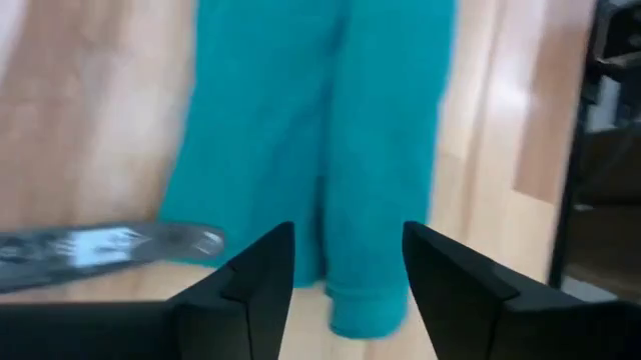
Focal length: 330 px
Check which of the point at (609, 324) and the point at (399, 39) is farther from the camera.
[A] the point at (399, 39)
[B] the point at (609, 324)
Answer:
[A]
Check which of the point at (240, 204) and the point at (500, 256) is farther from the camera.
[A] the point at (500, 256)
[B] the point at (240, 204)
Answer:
[A]
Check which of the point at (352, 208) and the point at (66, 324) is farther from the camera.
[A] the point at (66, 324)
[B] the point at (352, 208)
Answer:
[B]
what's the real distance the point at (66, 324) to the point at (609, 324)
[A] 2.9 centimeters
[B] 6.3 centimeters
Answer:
[B]
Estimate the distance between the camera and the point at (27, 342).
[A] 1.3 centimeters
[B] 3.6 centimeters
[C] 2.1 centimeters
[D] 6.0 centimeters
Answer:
[B]
